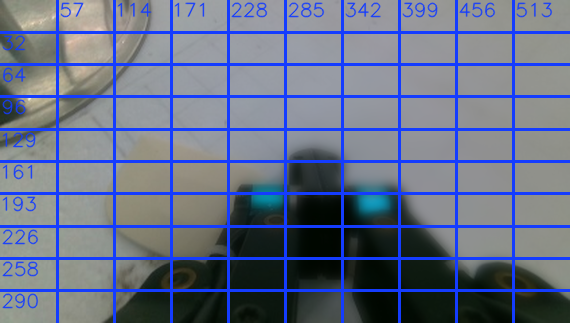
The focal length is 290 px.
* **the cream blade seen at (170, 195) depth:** 11 centimetres
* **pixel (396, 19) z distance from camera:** 16 centimetres
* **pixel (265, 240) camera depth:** 6 centimetres
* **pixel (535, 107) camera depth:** 13 centimetres
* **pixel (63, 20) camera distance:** 15 centimetres
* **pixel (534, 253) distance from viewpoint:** 10 centimetres
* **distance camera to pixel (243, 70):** 14 centimetres
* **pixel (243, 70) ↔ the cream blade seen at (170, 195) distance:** 7 centimetres
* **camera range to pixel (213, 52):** 15 centimetres
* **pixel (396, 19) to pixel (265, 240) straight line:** 15 centimetres
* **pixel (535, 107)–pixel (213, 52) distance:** 15 centimetres
